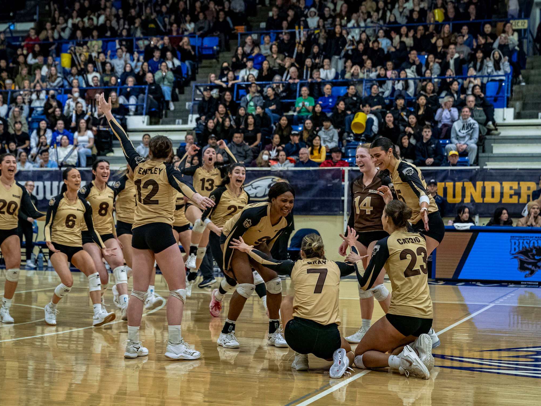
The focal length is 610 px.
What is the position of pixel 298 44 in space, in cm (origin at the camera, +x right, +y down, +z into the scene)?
(85, -482, 1868)

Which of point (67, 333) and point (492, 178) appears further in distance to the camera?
point (492, 178)

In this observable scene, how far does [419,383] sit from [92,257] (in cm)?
504

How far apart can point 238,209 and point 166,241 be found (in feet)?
11.0

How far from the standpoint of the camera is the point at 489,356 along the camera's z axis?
20.0 ft

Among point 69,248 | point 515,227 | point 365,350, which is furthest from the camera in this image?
point 515,227

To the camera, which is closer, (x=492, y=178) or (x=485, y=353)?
(x=485, y=353)

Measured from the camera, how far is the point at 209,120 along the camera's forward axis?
642 inches

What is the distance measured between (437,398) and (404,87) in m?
13.3

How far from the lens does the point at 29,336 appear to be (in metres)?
7.12

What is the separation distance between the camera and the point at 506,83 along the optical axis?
16670mm

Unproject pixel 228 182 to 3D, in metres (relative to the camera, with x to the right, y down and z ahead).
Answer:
(-0.60, -0.30, 8.77)

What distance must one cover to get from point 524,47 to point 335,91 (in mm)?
6268

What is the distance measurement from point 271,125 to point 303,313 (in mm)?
11457

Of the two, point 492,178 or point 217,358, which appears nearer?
point 217,358

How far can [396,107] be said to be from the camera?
1577cm

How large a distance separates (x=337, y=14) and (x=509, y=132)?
679 cm

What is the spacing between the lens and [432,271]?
41.7 ft

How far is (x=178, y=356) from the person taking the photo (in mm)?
5818

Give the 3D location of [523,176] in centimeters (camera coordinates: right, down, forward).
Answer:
(537, -57, 1305)

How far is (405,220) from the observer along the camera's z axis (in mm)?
5605

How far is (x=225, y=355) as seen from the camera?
242 inches

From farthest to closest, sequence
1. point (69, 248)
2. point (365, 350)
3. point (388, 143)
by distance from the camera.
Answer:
point (69, 248) > point (388, 143) > point (365, 350)
